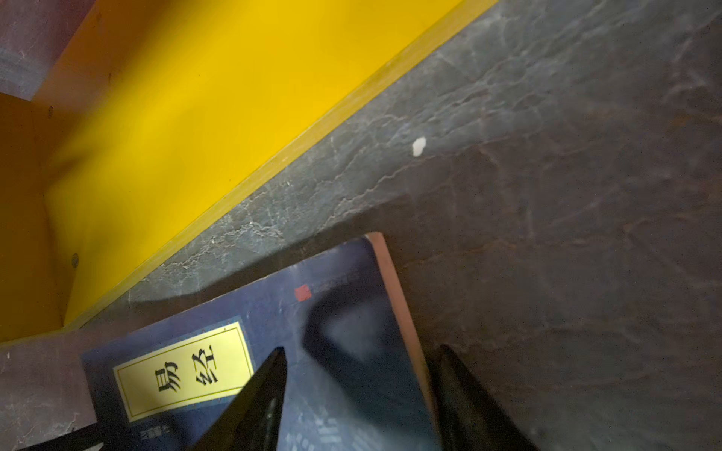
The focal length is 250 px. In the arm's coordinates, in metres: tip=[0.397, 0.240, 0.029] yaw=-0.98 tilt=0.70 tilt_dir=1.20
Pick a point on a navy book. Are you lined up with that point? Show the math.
Navy book: at (166, 376)
Spot straight below the gripper: (353, 364)
Error right in the image ≈ -0.104 m
Error up in the image ≈ -0.022 m
Image right, in the arm's axes = (cos(yaw), sin(yaw)) = (cos(-0.98), sin(-0.98)) = (0.557, -0.830)
Image up, in the arm's axes = (-sin(yaw), cos(yaw)) = (0.830, 0.557)
Move = error right · image right + error up · image up = -0.104 · (0.557, -0.830) + (-0.022) · (0.830, 0.557) = (-0.076, 0.074) m
New position = tip + move = (0.397, 0.240) + (-0.076, 0.074) = (0.321, 0.314) m
Length of the move = √((-0.076)² + 0.074²) = 0.106 m
Lined up (within 0.02 m)? 0.106 ≥ 0.02, so no
